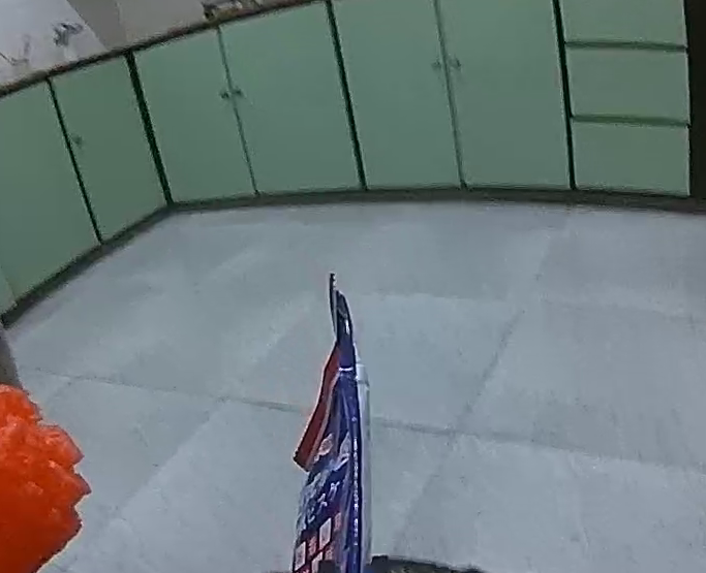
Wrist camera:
Q: Would you say point (68, 10) or point (273, 233) is farther from the camera?
A: point (68, 10)
Q: So how far away from us is point (214, 318) in this picture, in meters?
A: 1.63
Q: What's the spatial distance between point (214, 318) and point (256, 18), in meters?
A: 1.14
Q: How far from the camera would you say point (10, 5) is, in meters?
A: 2.39
Q: Depth reading at point (250, 37), in meters?
A: 2.15
Q: depth from camera for point (256, 18)
I need it in meters.
A: 2.10
Q: Tell me how far into the scene point (401, 235) sits, measured from the camera. I need it in meters.
A: 1.89
